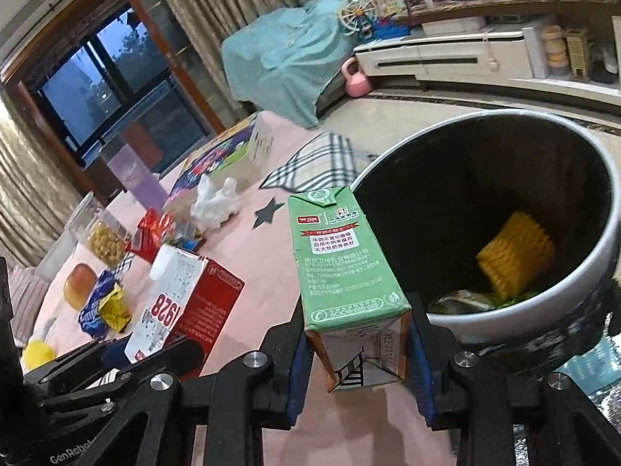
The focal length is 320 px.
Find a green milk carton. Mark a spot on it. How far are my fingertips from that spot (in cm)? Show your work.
Where the fingertips would meet: pixel (359, 305), depth ≈ 12.9 cm
Green milk carton: pixel (356, 309), depth ≈ 9.1 cm
Forward = object depth − fingertip depth = 9.1 − 12.9 = -3.8 cm
Right of the fingertips ≈ -0.1 cm
Down from the fingertips ≈ -1.0 cm
Distance = √(forward² + right² + down²) = √((-3.8)² + (-0.1)² + (-1.0)²) = 3.9 cm
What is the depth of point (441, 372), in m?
0.073
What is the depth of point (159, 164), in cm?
340.2
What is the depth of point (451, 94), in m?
1.441
